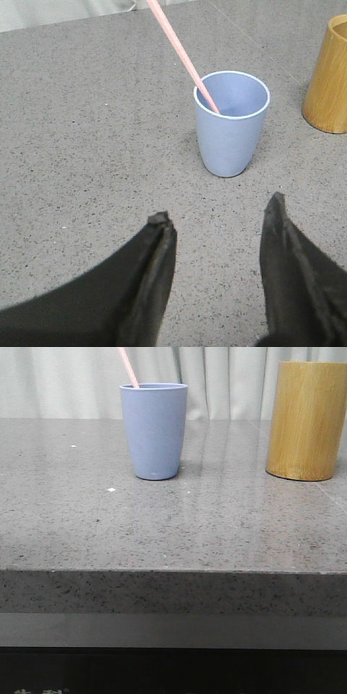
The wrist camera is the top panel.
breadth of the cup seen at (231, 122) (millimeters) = 71
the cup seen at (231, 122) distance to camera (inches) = 13.4
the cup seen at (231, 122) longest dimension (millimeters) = 117
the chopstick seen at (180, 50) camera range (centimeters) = 33.4
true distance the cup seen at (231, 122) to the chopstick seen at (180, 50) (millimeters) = 82
